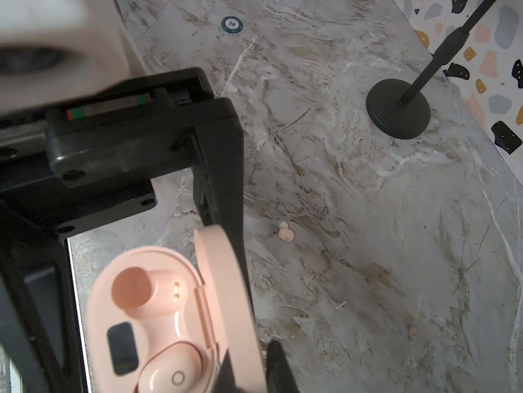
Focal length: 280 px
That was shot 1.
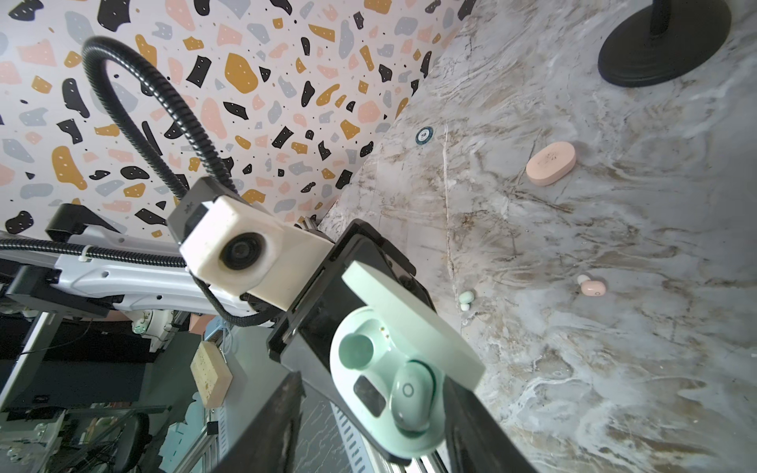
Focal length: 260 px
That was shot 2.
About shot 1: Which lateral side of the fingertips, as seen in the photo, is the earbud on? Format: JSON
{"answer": "left"}
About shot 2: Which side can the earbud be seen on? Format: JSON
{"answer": "right"}
